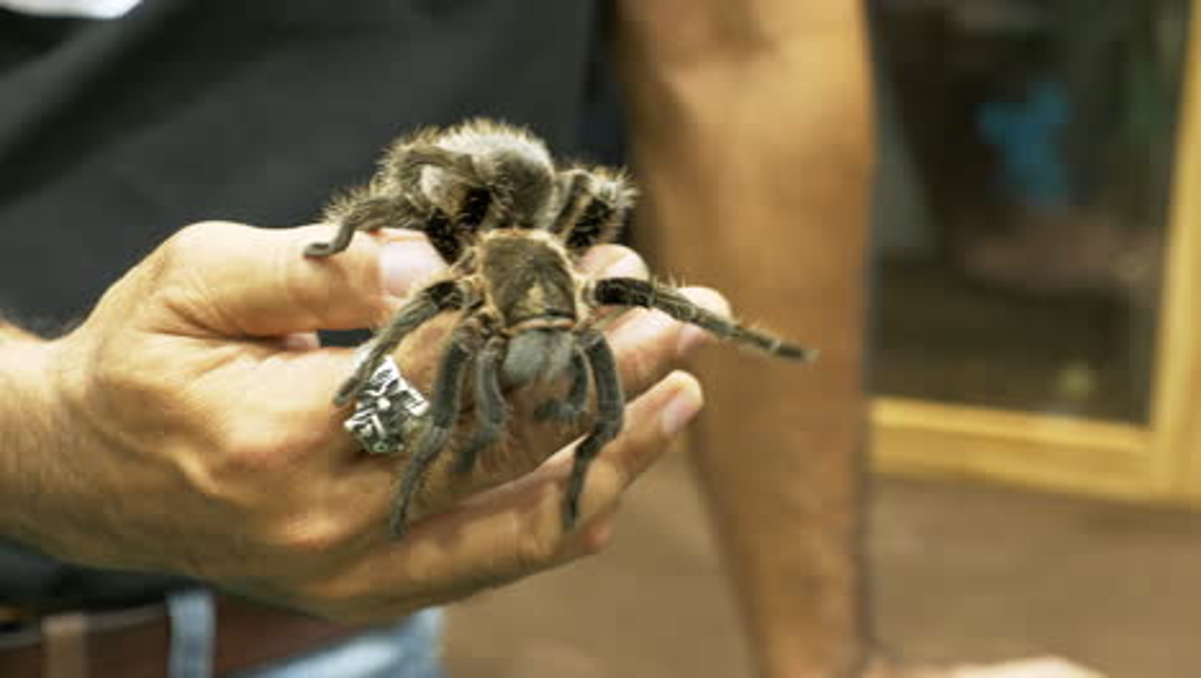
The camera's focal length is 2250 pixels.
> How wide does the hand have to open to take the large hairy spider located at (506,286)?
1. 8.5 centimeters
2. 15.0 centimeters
1
